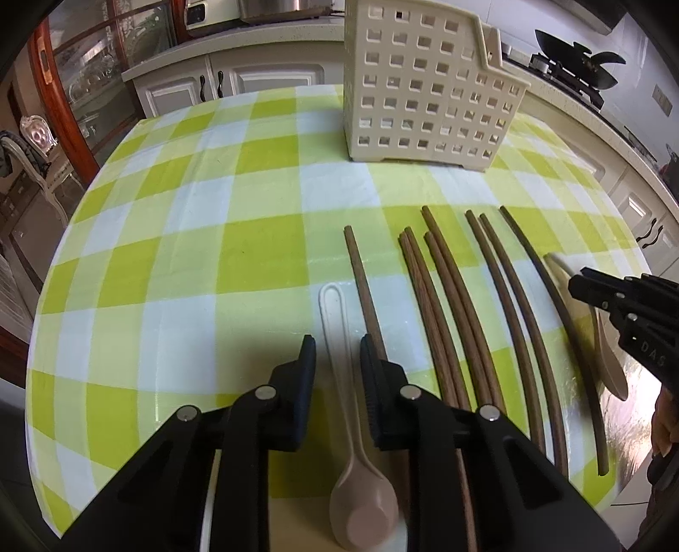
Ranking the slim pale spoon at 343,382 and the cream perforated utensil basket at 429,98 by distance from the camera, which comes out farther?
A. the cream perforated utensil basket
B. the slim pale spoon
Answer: A
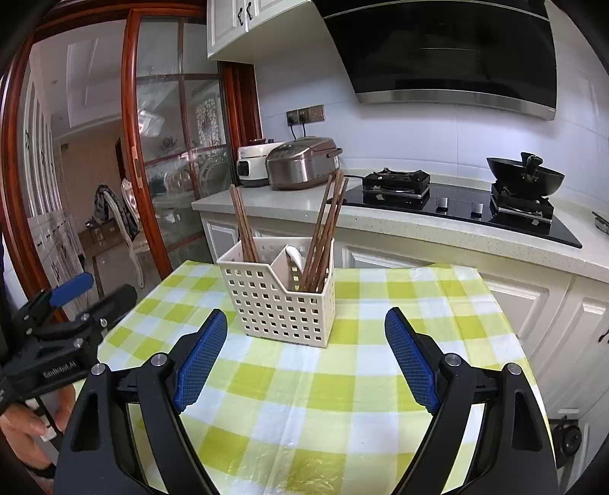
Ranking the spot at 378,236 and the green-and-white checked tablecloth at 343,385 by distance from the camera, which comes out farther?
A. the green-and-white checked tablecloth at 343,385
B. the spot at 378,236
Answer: B
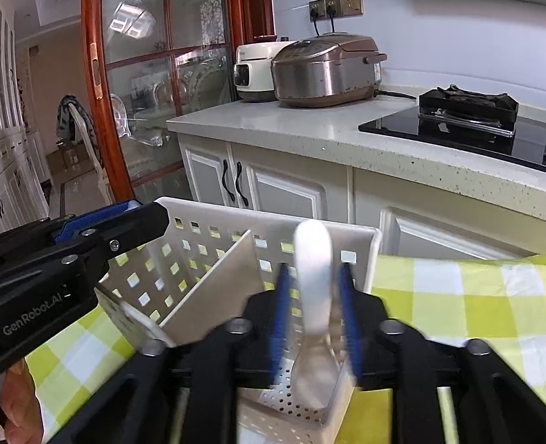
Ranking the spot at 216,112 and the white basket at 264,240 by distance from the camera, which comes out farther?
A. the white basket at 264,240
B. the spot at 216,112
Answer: B
